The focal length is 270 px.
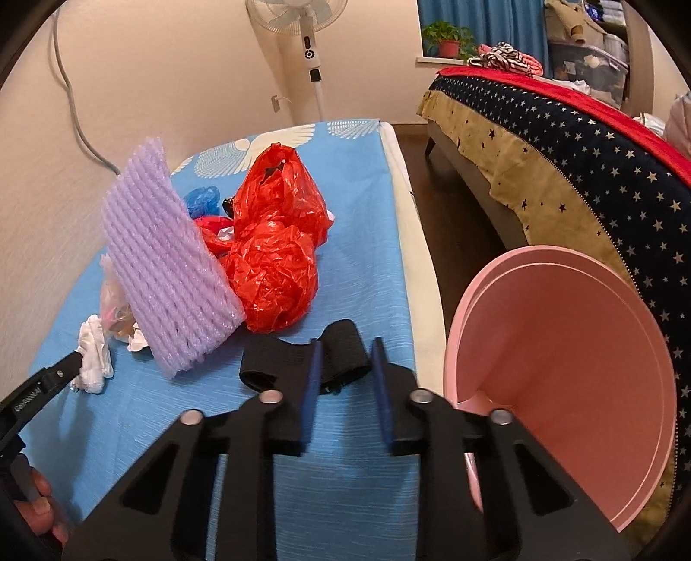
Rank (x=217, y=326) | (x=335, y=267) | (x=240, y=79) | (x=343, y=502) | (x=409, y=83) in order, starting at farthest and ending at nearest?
1. (x=409, y=83)
2. (x=240, y=79)
3. (x=335, y=267)
4. (x=217, y=326)
5. (x=343, y=502)

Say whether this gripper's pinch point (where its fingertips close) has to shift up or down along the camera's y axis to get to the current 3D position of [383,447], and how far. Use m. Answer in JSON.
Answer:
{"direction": "down", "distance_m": 0.034}

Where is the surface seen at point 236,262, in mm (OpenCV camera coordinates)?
(-60, -12, 136)

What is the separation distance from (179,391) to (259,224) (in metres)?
0.12

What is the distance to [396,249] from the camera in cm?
17.9

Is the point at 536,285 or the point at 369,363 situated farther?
the point at 536,285

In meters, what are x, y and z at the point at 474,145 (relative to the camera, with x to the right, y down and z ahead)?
(0.319, -0.342, 0.537)

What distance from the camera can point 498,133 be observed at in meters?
0.40

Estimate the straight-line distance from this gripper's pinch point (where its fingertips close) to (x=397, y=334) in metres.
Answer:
0.03

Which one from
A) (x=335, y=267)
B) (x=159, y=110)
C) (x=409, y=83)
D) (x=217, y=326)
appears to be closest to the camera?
(x=217, y=326)

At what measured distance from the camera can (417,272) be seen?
171 millimetres

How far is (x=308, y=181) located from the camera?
0.17 m

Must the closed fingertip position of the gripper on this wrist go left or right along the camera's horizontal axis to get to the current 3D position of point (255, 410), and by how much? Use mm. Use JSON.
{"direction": "left", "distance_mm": 27}

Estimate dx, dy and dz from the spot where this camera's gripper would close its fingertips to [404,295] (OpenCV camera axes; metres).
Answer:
(0.033, -0.030, 0.020)

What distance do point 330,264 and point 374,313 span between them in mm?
62

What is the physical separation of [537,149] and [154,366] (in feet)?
1.75

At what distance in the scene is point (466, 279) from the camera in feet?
2.11

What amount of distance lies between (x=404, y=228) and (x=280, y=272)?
0.11 metres

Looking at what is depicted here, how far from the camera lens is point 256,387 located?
0.12 m

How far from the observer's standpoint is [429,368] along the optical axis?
0.13m

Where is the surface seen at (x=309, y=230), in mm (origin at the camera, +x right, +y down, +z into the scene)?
(-23, -34, 166)

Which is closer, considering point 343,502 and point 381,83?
point 343,502

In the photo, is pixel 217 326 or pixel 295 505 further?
pixel 217 326

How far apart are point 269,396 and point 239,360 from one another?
0.08 m

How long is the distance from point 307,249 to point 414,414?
4.26 inches

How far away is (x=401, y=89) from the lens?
3.866 ft

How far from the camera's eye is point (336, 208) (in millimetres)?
247
